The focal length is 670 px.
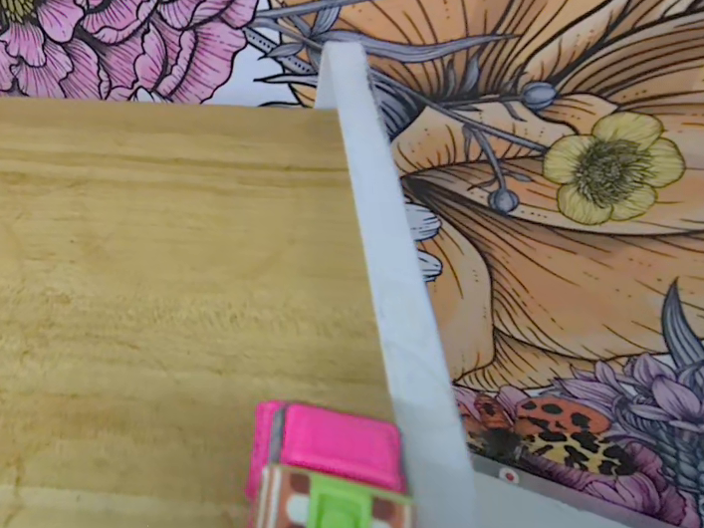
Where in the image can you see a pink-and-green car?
[325,527]

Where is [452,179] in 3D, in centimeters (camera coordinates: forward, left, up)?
(42.4, -5.1, 4.6)

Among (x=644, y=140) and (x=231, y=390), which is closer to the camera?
(x=231, y=390)

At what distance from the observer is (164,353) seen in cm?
16.4

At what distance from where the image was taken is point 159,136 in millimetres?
218

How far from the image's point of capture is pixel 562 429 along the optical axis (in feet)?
1.820

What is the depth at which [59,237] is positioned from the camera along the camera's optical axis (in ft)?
0.591

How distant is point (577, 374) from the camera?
51.2 centimetres

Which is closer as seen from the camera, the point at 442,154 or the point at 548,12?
the point at 548,12

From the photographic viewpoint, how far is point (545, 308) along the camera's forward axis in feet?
1.568

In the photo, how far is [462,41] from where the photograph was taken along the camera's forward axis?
0.370m

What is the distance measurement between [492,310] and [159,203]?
1.064 feet

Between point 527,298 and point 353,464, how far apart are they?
0.371 m

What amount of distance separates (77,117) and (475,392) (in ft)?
1.300

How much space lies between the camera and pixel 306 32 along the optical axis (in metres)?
0.376

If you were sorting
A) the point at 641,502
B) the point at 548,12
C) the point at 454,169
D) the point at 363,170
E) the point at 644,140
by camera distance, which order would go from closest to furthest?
the point at 363,170 < the point at 548,12 < the point at 644,140 < the point at 454,169 < the point at 641,502

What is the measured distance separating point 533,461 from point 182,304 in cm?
46.1

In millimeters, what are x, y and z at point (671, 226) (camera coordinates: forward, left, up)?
(423, -154, 20)
